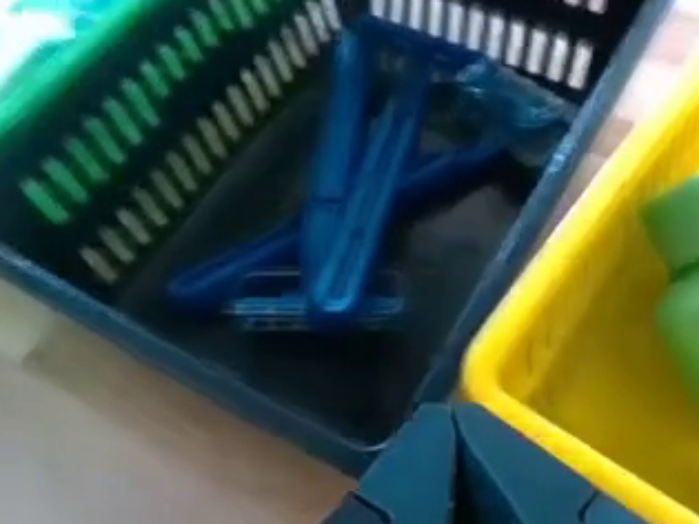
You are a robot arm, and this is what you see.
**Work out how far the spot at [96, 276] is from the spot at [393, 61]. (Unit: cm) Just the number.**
10.9

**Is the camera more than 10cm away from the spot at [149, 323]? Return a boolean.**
True

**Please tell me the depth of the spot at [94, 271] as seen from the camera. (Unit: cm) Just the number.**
18.6

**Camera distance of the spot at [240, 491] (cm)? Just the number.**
16.7

